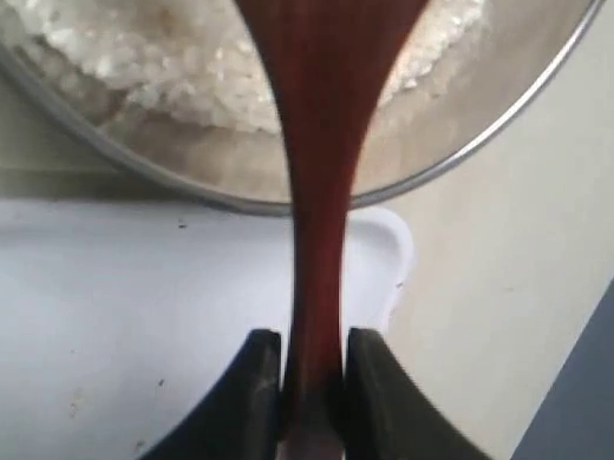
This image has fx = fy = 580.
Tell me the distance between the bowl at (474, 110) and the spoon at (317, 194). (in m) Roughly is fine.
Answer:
~0.06 metres
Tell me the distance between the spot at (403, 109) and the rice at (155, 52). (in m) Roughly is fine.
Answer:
~0.06 metres
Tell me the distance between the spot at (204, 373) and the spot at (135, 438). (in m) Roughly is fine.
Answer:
~0.03 metres
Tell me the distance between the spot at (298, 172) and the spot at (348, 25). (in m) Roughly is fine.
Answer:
~0.02 metres
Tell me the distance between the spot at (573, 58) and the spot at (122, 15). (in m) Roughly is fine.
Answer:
~0.20 metres
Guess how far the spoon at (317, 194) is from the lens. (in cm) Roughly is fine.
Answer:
Around 9 centimetres.
